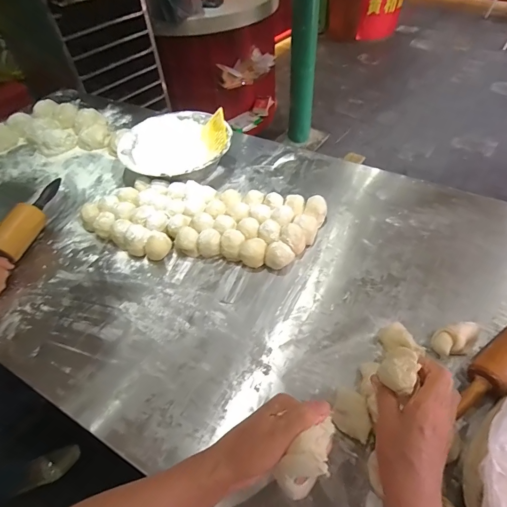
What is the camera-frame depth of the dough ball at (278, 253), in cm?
65.3
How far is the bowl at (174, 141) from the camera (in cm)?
86.5
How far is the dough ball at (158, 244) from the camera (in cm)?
69.4
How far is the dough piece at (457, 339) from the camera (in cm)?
54.0
